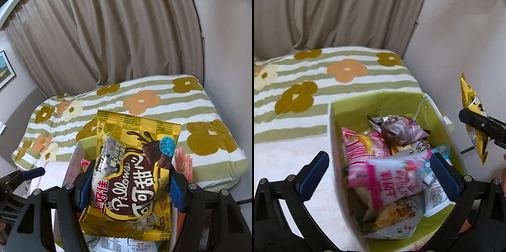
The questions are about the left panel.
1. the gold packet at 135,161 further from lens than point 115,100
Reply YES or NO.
NO
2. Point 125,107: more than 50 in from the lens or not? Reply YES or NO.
NO
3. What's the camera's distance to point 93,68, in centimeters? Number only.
123.3
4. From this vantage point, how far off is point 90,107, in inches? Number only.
42.2
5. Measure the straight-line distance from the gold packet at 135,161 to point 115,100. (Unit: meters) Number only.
0.957
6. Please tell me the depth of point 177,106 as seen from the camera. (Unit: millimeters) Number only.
720
